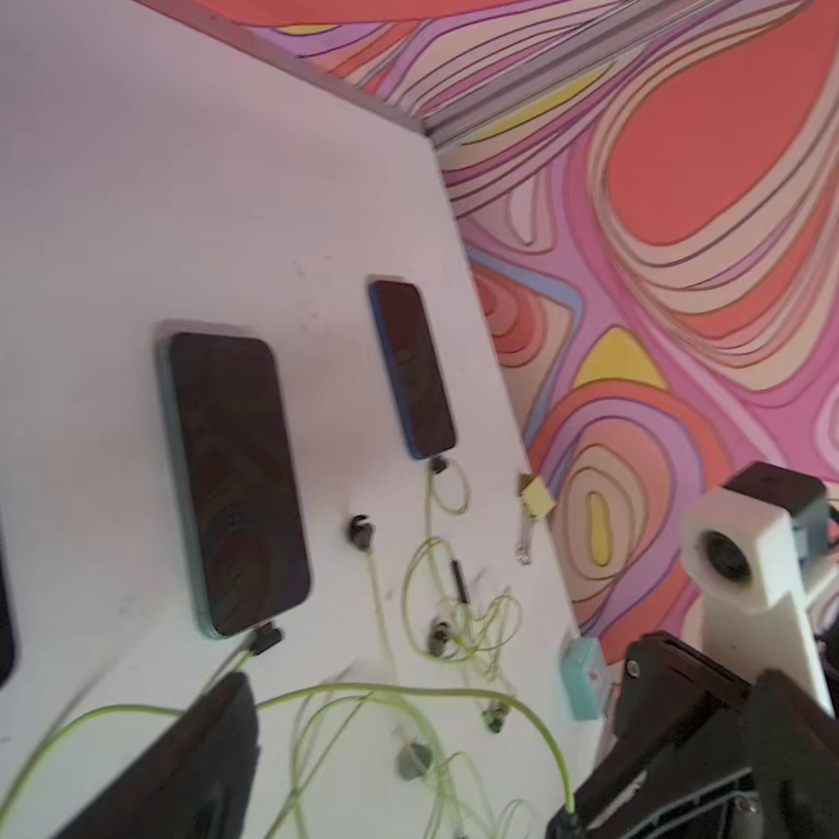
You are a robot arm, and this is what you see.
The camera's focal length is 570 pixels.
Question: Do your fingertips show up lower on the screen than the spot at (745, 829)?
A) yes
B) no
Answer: B

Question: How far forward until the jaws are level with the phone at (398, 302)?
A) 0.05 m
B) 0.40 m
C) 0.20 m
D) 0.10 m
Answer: B

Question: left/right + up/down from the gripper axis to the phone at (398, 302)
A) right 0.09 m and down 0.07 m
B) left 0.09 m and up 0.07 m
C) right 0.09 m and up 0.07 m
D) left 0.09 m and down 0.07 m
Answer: D

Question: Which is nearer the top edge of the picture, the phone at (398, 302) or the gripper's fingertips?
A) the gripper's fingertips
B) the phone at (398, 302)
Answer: B

